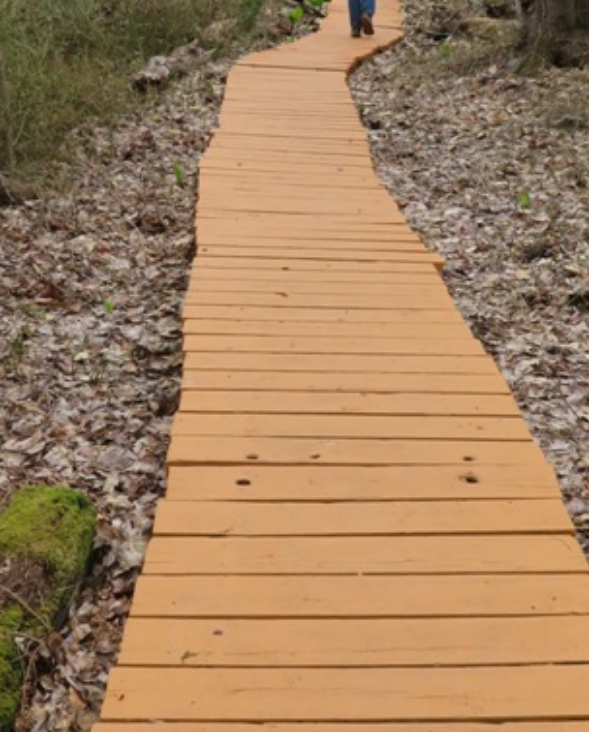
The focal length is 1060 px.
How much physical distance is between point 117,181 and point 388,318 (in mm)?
3473

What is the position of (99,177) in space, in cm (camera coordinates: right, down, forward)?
(-145, -142, 788)

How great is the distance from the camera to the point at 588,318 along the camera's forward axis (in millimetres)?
5465

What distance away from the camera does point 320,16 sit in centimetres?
1480

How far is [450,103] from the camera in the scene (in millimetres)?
9887

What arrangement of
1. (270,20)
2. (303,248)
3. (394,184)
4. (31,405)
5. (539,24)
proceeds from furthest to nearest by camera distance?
(270,20), (539,24), (394,184), (303,248), (31,405)

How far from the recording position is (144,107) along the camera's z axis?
9644 mm

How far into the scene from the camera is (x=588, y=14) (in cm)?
942

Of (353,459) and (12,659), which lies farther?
(353,459)

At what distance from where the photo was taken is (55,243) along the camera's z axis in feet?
21.4

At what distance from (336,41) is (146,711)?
1104cm

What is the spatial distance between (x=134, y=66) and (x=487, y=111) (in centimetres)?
371

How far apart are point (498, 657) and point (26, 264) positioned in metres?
4.09

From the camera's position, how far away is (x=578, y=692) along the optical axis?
8.94ft

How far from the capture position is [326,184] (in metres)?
7.39

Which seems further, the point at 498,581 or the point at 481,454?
the point at 481,454

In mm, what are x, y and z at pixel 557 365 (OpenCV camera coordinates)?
(1267, -7, 5045)

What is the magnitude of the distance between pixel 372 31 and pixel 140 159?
5.55 m

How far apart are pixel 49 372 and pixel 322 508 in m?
2.00

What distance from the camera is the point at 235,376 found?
177 inches

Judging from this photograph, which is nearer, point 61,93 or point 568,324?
point 568,324

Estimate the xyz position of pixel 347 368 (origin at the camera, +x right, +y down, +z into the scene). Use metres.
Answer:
(0.23, 0.01, 4.58)

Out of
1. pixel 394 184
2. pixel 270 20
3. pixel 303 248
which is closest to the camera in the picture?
pixel 303 248
